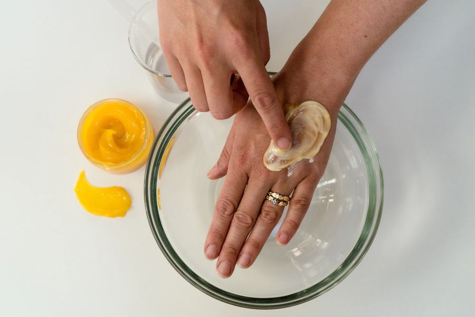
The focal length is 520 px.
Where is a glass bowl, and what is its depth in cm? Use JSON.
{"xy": [275, 263], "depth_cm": 47.3}
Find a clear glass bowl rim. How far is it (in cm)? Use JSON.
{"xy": [287, 298], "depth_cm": 44.4}
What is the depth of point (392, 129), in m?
0.494
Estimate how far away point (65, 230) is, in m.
0.495
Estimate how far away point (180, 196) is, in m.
0.480
